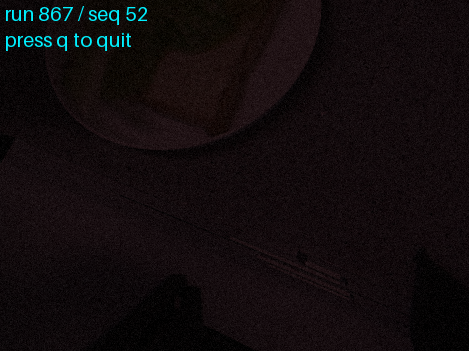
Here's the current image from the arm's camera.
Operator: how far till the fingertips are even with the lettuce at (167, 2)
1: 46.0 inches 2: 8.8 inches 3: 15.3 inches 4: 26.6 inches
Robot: 2
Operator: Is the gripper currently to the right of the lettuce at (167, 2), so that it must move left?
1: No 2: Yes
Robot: 2
